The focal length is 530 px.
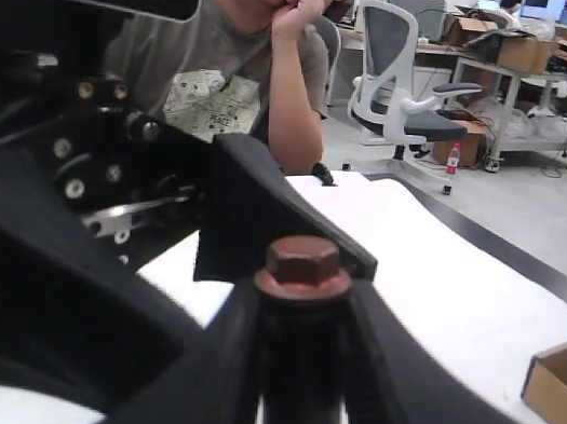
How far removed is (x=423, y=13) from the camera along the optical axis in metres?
3.558

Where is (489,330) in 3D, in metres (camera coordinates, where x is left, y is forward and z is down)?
(-0.192, 0.496, 0.110)

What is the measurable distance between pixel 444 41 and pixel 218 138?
381.8 cm

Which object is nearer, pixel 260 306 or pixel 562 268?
pixel 260 306

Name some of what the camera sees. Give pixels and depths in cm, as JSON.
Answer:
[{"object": "copper hex-head bolt", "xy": [301, 263], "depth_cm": 10.7}, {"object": "upright black cylindrical sleeve", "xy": [299, 395], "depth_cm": 10.8}]

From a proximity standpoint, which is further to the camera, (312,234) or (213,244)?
(213,244)

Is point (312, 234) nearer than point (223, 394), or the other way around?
point (223, 394)

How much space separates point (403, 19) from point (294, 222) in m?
2.509

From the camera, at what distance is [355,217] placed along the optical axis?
697 millimetres

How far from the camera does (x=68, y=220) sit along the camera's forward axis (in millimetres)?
125

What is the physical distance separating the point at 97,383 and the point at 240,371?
4.3 centimetres

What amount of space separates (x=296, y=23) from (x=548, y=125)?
340.6 centimetres

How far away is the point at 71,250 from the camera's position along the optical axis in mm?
115

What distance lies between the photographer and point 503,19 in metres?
3.516

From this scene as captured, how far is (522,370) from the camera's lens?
0.448 metres

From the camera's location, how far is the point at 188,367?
3.23 inches

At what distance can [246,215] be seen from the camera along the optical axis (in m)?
0.179

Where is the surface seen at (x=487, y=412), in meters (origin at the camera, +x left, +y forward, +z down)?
(-0.027, 0.071, 0.026)
